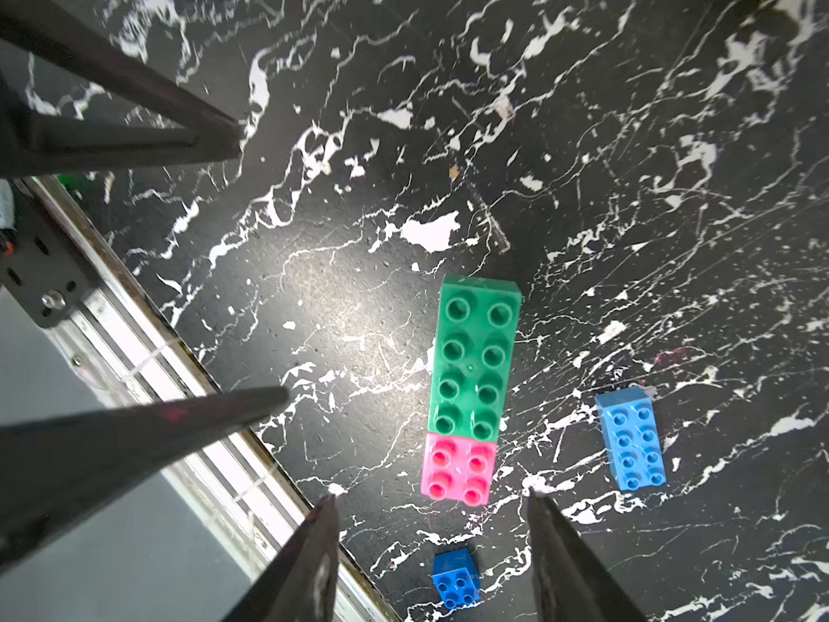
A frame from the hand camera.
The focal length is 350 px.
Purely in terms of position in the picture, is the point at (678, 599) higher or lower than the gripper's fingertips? In the picture, the point at (678, 599) appears lower than the gripper's fingertips.
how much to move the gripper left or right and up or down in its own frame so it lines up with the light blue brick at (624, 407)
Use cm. Go 13cm to the right and 7cm down.
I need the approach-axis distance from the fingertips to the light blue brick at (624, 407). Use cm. I'd say 13cm.
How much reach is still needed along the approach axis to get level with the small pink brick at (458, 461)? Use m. 0.05m along the approach axis.
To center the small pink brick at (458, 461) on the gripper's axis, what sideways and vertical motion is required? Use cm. Go 1cm to the right and 4cm down.
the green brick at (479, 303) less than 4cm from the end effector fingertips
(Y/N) N.
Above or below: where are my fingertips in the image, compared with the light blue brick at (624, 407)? The fingertips appear below the light blue brick at (624, 407) in the image.
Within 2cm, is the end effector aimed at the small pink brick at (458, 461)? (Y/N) N.
